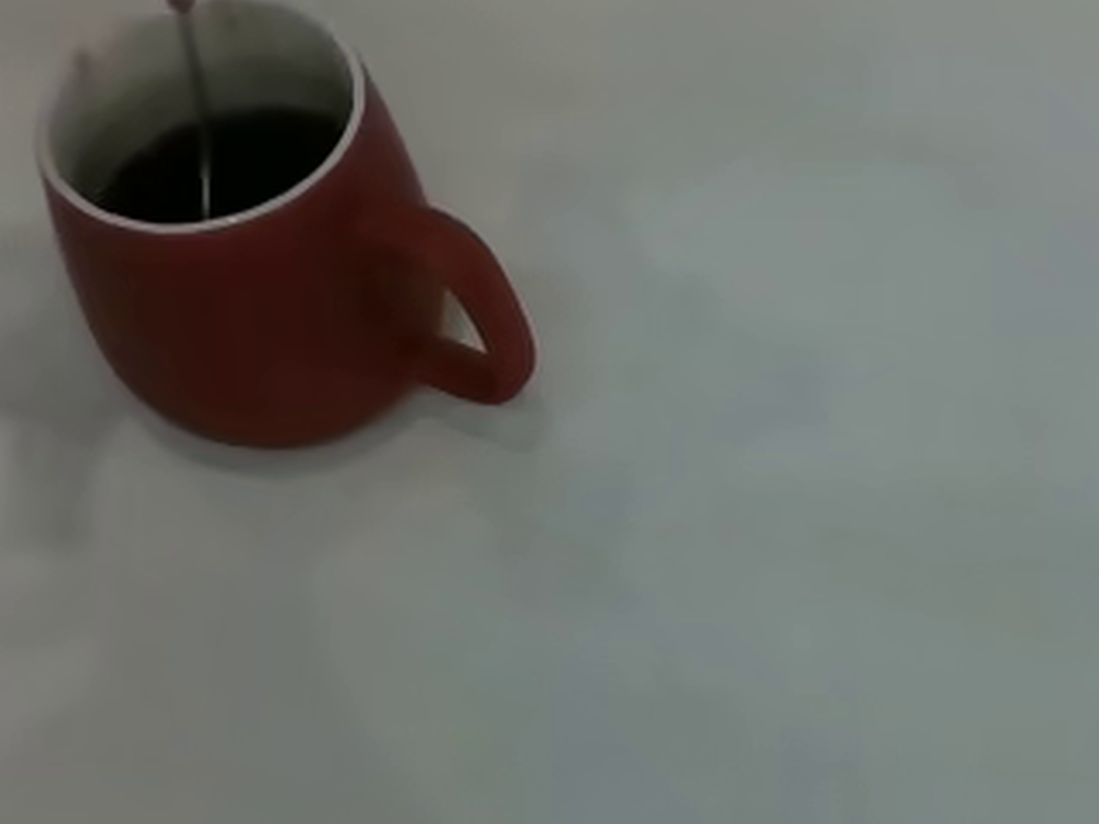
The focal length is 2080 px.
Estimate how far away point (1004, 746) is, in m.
0.533
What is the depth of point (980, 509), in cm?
56.9
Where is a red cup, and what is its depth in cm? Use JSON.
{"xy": [245, 296], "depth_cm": 51.6}
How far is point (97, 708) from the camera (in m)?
0.535
